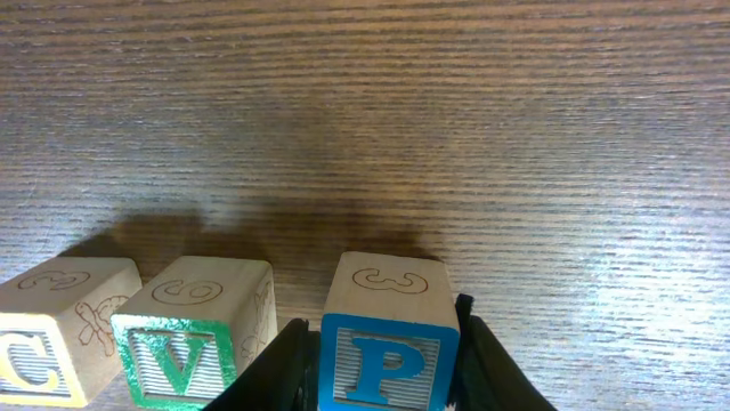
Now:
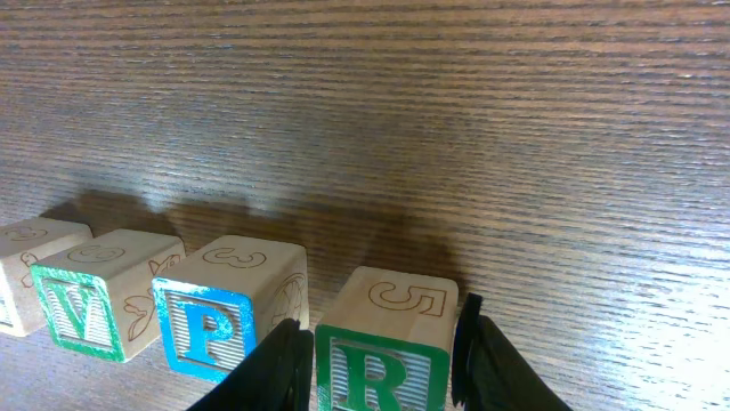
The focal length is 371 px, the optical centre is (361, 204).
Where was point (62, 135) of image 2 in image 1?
[94, 153]
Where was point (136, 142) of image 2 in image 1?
[204, 152]
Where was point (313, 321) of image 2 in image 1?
hidden
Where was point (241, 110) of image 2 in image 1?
[349, 105]
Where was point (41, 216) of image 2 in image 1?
[60, 255]
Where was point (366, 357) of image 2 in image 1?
moved
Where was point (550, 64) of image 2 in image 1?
[701, 36]
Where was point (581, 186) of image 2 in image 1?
[720, 155]
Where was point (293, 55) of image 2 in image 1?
[418, 39]
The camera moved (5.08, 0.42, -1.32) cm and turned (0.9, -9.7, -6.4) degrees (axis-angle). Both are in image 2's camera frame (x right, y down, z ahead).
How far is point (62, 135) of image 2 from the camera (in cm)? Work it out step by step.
Match in image 1: (94, 153)
Lens distortion: small
Without the rotation = (94, 153) rotated by (-0.9, 9.7, 6.4) degrees = (186, 140)
Disparity in x = 186 - 62 = 124 px
Pixels from centre = 186 - 361 = -175 px
Depth = (focal length * move right - pixels from centre * move ahead) / disparity = (371 * 5.08 - (-175) * (-1.32)) / 124 = (1884.68 - 231) / 124 = 1653.68 / 124 = 13.3 cm
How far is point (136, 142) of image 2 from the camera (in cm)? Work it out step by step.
Match in image 1: (204, 152)
Lens distortion: small
Without the rotation = (204, 152) rotated by (-0.9, 9.7, 6.4) degrees = (280, 148)
Disparity in x = 280 - 136 = 144 px
Pixels from centre = 280 - 361 = -81 px
Depth = (focal length * move right - pixels from centre * move ahead) / disparity = (371 * 5.08 - (-81) * (-1.32)) / 144 = (1884.68 - 106.92) / 144 = 1777.76 / 144 = 12.3 cm
